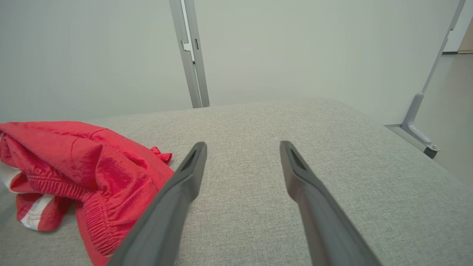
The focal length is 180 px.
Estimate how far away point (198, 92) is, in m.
0.758
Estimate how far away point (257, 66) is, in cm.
72.2
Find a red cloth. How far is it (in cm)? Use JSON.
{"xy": [71, 162], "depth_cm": 17.8}
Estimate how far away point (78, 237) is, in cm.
18.9
